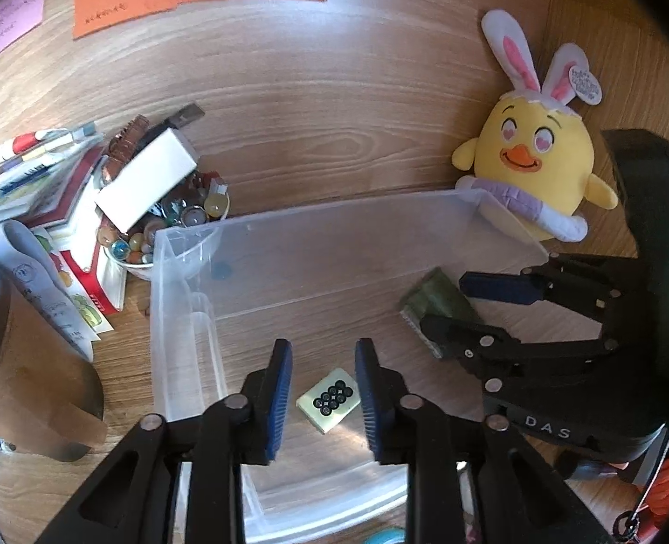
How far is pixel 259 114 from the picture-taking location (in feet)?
0.716

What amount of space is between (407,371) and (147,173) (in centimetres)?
21.8

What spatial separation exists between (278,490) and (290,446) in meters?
0.029

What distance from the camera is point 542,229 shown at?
0.758 ft

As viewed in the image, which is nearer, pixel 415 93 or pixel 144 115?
pixel 144 115

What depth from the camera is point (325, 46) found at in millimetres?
191

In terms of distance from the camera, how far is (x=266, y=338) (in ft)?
0.624

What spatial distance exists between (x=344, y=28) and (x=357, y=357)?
0.836 feet

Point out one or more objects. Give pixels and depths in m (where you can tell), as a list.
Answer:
- brown canister (8, 347)
- mahjong tile (328, 399): 0.145 m
- clear plastic bin (184, 328)

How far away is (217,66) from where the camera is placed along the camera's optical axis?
0.172 metres

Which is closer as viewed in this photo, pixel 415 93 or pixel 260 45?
pixel 260 45

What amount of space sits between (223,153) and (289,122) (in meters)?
0.066

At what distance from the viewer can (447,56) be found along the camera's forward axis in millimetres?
227

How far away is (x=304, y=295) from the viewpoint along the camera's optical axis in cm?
21.6

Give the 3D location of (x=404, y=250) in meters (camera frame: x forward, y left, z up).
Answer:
(0.237, -0.059, 0.018)

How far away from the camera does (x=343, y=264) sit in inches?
8.62

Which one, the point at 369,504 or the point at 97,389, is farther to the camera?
the point at 97,389

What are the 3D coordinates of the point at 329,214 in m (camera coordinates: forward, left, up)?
(0.179, 0.003, 0.036)
